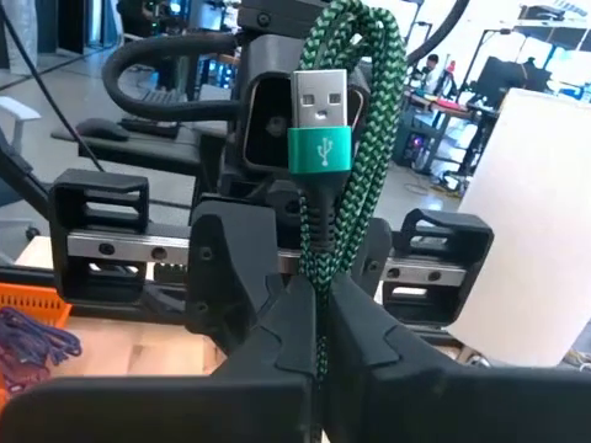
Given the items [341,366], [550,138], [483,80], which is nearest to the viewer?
[341,366]

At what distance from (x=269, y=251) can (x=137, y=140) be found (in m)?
0.981

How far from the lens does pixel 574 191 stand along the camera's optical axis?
0.350 m

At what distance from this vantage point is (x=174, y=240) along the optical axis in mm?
167

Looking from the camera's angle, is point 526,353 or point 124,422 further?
point 526,353

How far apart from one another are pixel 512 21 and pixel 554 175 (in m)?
5.301

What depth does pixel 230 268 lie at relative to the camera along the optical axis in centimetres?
14.6

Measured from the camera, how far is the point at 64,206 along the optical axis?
15.2 centimetres

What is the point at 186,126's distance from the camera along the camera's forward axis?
1.173 m

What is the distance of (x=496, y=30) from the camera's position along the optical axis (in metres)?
4.634

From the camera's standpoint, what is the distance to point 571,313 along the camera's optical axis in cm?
39.0

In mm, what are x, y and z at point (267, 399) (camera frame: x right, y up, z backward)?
(-3, -16, -35)

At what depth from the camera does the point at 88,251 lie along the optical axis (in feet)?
0.524

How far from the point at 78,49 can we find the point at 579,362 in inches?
232.51

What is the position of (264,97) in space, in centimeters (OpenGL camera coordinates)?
(-1.3, 4.9, -15.9)

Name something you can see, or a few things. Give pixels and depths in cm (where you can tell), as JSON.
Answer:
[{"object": "green braided cable", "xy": [361, 185]}, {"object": "plug", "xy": [320, 100], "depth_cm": 9.6}]

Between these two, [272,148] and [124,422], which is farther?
[272,148]

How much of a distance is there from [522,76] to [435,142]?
108.7cm
